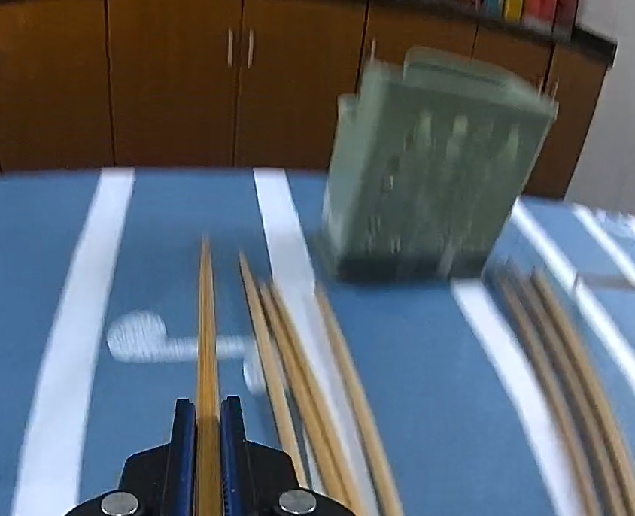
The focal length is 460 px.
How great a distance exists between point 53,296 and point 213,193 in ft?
0.529

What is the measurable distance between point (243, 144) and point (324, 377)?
4.219 ft

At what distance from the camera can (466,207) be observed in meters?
0.296

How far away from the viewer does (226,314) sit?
266 mm

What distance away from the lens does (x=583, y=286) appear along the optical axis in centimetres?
37.9

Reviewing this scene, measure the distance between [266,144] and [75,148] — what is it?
1.975ft

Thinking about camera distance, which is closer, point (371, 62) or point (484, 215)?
point (484, 215)

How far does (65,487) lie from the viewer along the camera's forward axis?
6.23 inches

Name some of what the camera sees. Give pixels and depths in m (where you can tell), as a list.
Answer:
- blurred green perforated utensil holder (428, 176): 0.270 m
- bamboo chopstick (206, 319)

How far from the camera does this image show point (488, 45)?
1436 millimetres

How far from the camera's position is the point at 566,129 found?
1746 millimetres

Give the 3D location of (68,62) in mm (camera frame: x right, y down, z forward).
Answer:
(-663, -575, 1091)

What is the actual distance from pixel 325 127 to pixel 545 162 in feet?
3.377

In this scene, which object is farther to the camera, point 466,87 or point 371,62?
point 371,62

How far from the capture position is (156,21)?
111.2cm

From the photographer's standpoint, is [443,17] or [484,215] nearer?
[484,215]

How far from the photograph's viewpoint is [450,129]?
9.85 inches

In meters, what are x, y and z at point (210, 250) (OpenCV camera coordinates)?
(-0.072, -0.005, 0.306)
